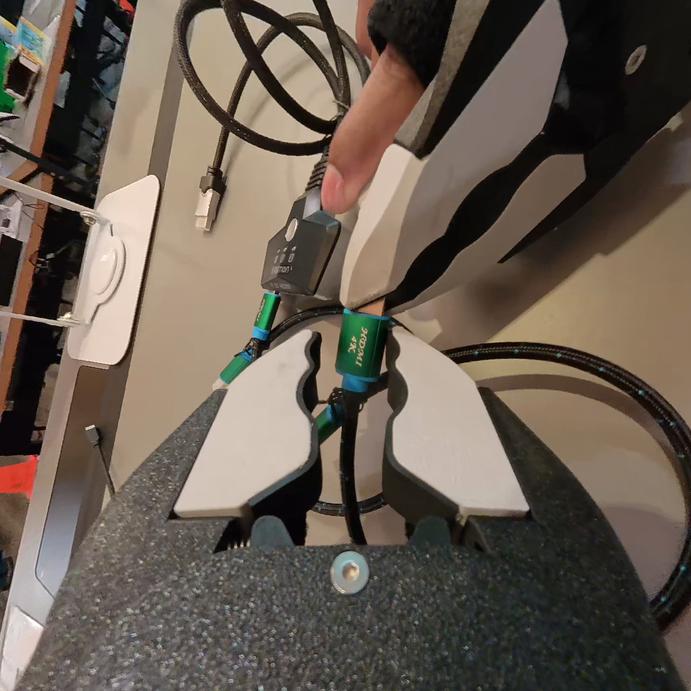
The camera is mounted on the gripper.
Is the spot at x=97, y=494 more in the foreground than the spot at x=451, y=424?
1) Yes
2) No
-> 2) No
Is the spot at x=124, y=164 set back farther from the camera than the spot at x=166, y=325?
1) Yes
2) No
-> 1) Yes
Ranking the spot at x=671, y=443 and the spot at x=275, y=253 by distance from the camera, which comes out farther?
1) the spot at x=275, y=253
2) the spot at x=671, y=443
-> 1) the spot at x=275, y=253
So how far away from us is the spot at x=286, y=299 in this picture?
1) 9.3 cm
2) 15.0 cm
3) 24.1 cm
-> 3) 24.1 cm
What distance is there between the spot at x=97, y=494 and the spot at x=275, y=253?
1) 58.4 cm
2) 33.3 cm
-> 2) 33.3 cm
